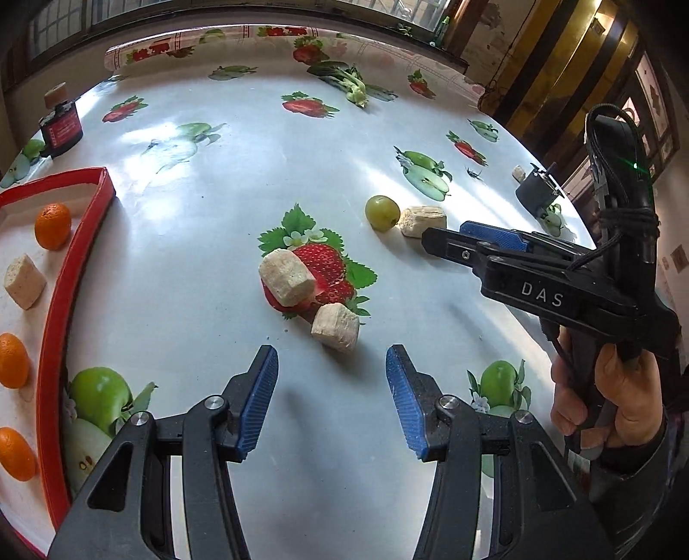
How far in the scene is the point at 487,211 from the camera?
0.884ft

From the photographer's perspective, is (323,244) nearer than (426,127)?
Yes

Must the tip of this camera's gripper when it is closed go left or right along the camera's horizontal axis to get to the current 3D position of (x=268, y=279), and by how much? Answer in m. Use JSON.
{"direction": "left", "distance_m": 0.034}

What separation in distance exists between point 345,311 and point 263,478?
9.9cm

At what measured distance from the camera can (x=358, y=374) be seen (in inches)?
5.67

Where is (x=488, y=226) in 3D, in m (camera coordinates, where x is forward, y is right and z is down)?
(0.181, 0.126, -0.045)

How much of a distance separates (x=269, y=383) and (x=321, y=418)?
0.141ft

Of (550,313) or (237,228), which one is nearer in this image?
(550,313)

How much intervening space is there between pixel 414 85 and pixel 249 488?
71.0 centimetres

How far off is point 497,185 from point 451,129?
0.503ft

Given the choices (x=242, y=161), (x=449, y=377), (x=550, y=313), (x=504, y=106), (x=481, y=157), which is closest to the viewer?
(x=550, y=313)

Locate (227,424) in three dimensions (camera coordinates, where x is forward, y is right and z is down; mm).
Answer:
(69, -32, 44)

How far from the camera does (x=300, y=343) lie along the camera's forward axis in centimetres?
14.5

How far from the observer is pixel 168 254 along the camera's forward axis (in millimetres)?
150

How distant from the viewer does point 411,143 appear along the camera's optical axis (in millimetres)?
302

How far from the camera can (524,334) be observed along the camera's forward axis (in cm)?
19.2

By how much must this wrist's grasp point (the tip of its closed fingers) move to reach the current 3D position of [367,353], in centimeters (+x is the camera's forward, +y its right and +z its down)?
(2.1, 2.2, 0.7)

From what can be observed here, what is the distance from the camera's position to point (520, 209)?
310 millimetres

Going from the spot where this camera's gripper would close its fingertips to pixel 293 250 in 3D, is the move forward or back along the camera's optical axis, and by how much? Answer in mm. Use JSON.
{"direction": "forward", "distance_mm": 44}

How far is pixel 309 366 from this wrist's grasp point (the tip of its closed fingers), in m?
0.019

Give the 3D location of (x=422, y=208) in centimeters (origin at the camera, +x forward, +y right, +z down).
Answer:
(19.5, 7.2, -5.8)

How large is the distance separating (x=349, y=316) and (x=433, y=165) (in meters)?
0.252

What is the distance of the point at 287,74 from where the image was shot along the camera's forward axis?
0.357 metres

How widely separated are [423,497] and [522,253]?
0.493ft

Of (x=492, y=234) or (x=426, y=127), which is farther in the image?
(x=426, y=127)

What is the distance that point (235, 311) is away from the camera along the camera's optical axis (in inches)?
5.68

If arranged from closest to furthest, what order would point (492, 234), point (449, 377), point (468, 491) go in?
point (468, 491) < point (449, 377) < point (492, 234)
